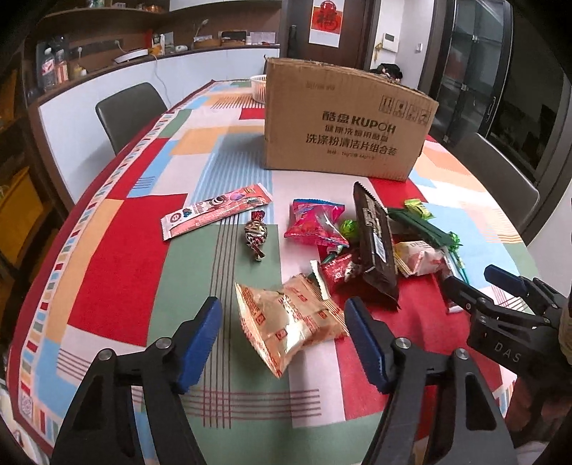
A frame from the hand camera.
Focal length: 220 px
How far is the cardboard box near 343,122 from where the picture was taken?
Answer:
9.3 in
If I'm looking through this camera, how far away is the pink bag near 316,225?
Answer:
7.6 in
What's the length of the vector from the foil-wrapped candy near 255,234 to the long red stick pack near 215,215?
Answer:
2.2 in
Checking: how far is the long red stick pack near 215,215 from my camera right now?
Answer:
8.6 in
Quick one: depth of the gold-and-red snack packet near 291,324?
Answer:
4.7 in
Please give distance of the spot at 149,206 from the patchwork tablecloth near 107,265.
Answer:
3.6 in
Tell me: the spot at 154,244 or the spot at 433,388, which is nearer the camera?
Answer:
The spot at 433,388
What's the spatial distance between the cardboard box near 343,122 and the gold-and-red snack packet near 291,324?
Answer:
9.4 in
